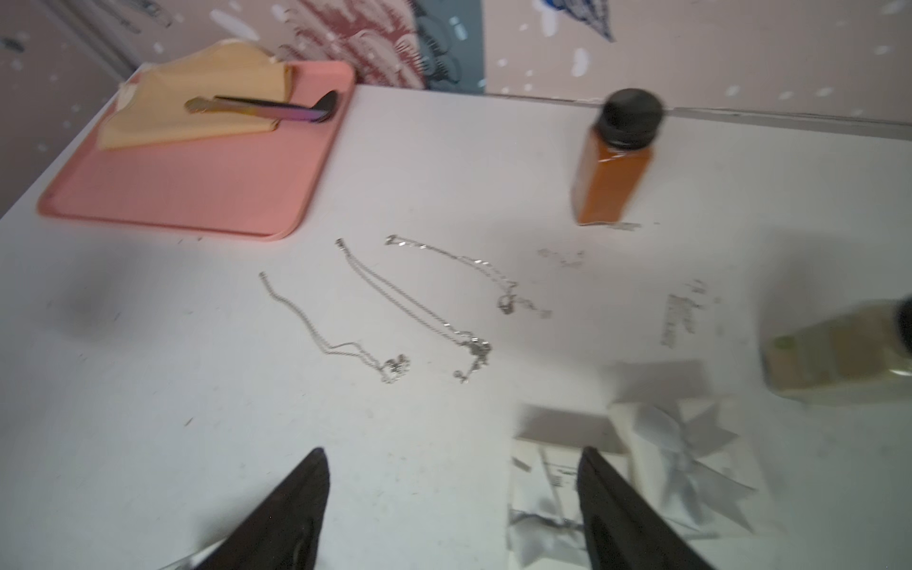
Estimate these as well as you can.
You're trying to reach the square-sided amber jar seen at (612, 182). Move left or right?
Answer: right
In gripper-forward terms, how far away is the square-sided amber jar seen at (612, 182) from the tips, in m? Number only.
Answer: 0.198
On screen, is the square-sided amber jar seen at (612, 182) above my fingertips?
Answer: yes
